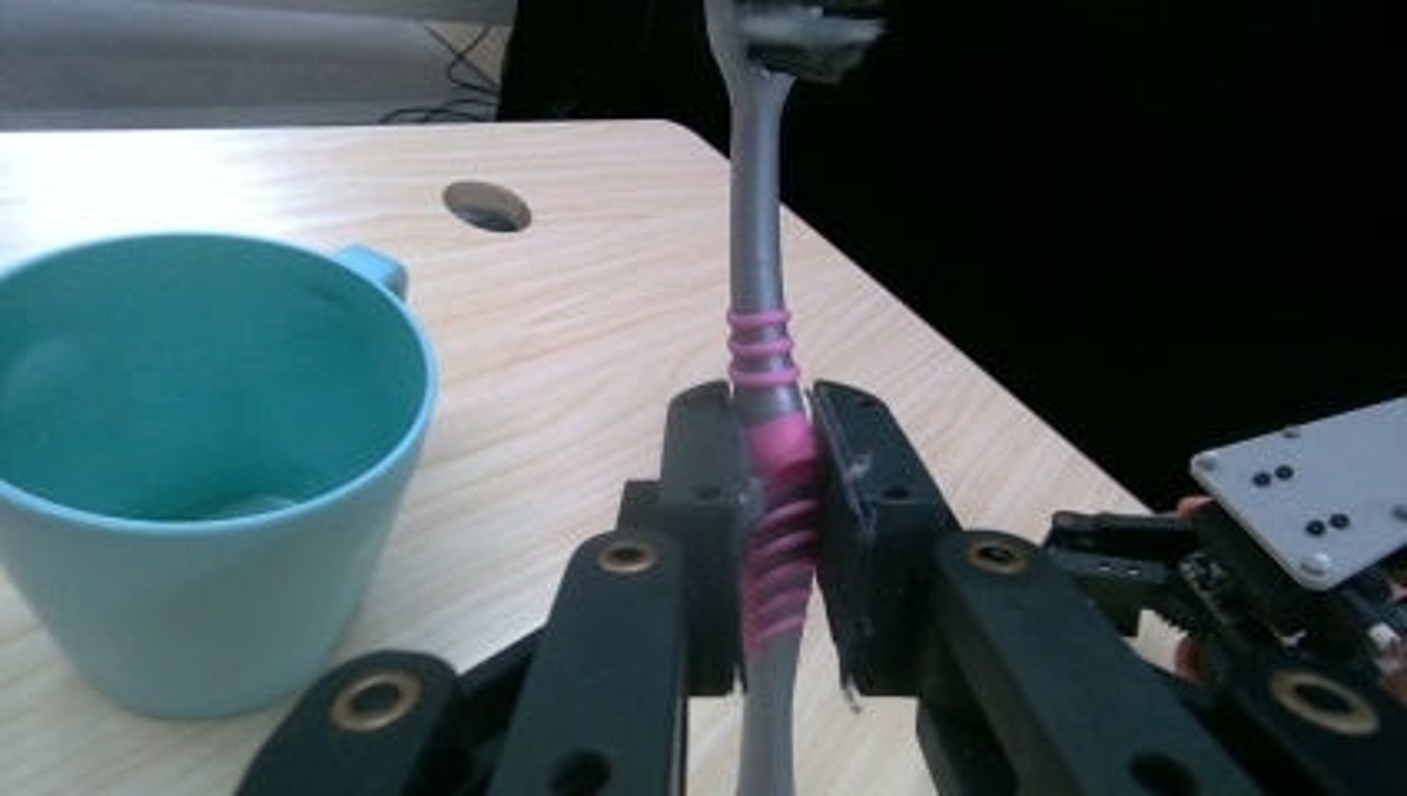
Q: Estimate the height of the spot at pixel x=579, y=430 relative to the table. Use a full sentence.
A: Measured up from the table, the spot at pixel x=579, y=430 is at 0 mm.
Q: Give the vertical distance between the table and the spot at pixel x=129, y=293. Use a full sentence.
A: Relative to the table, the height of the spot at pixel x=129, y=293 is 87 mm.
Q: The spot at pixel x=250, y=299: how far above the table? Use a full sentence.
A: Relative to the table, the height of the spot at pixel x=250, y=299 is 83 mm.
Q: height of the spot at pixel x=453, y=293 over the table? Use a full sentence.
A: Relative to the table, the height of the spot at pixel x=453, y=293 is 0 mm.
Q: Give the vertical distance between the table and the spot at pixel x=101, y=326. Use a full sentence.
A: Measured up from the table, the spot at pixel x=101, y=326 is at 79 mm.
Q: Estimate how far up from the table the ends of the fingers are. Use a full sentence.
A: To bring its tips level with the table, the hand must descend 155 mm.
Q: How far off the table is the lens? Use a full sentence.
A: The camera is 225 mm above the table.
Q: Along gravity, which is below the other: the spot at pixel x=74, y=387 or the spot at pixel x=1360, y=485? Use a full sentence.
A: Of the spot at pixel x=74, y=387 and the spot at pixel x=1360, y=485, the spot at pixel x=74, y=387 is lower.
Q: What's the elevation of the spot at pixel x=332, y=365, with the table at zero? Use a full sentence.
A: The spot at pixel x=332, y=365 is 70 mm above the table.
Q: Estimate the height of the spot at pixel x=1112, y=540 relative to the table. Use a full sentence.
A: Relative to the table, the height of the spot at pixel x=1112, y=540 is 74 mm.
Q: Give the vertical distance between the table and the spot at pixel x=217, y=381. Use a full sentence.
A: The spot at pixel x=217, y=381 is 56 mm above the table.
